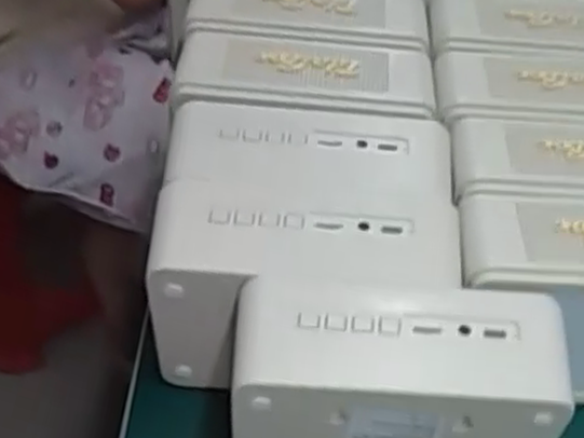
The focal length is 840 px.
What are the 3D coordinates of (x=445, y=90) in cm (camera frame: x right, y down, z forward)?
(8.2, -6.9, 45.2)

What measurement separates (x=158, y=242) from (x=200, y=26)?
0.148 m

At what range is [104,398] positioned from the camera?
1204mm

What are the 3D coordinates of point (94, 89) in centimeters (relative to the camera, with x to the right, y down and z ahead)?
(-19.0, -12.5, 83.8)

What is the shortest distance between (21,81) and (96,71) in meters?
0.071

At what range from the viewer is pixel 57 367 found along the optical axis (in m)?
1.246

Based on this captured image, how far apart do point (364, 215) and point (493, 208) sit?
2.52 inches

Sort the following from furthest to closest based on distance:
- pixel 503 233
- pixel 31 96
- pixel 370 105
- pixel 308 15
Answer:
pixel 31 96 > pixel 308 15 > pixel 370 105 > pixel 503 233

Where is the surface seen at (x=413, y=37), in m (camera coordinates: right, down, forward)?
(0.068, -0.101, 0.473)

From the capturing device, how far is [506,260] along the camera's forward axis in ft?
1.209

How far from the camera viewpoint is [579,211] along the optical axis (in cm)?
39.1

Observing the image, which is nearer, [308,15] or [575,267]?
[575,267]

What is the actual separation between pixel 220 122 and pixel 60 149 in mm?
457

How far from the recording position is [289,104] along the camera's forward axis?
1.417 ft

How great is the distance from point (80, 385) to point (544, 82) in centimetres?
94.3

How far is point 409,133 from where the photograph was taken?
41.9 centimetres

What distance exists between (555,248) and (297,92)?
15.3cm

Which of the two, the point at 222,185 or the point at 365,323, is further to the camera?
the point at 222,185

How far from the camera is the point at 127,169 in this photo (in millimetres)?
834

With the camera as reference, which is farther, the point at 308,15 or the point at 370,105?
the point at 308,15

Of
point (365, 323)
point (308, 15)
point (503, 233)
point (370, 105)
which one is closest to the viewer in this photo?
point (365, 323)

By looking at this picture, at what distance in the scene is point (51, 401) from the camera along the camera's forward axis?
122.6cm

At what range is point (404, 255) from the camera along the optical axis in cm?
37.0
